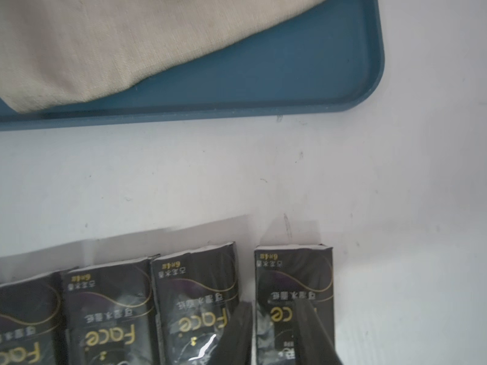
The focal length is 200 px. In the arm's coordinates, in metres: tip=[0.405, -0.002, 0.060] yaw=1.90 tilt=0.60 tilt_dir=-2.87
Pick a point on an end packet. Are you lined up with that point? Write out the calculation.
End packet: pixel (293, 277)
Going straight down, the gripper lands at: (260, 288)
Gap right in the picture: about 0.019 m
Gap up in the picture: about 0.005 m
Picture right, in the arm's axes = (cos(yaw), sin(yaw)) = (cos(1.90), sin(1.90)) = (-0.323, 0.946)
Picture up, in the arm's axes = (-sin(yaw), cos(yaw)) = (-0.946, -0.323)
Move = gap right * picture right + gap up * picture up = 0.019 * (-0.323, 0.946) + 0.005 * (-0.946, -0.323) = (-0.011, 0.016) m
Goal = tip + move = (0.405, -0.002) + (-0.011, 0.016) = (0.394, 0.014) m
Distance to move = sqrt((-0.011)^2 + 0.016^2) = 0.019 m
Lined up (within 0.02 m)? 0.019 < 0.02, so yes
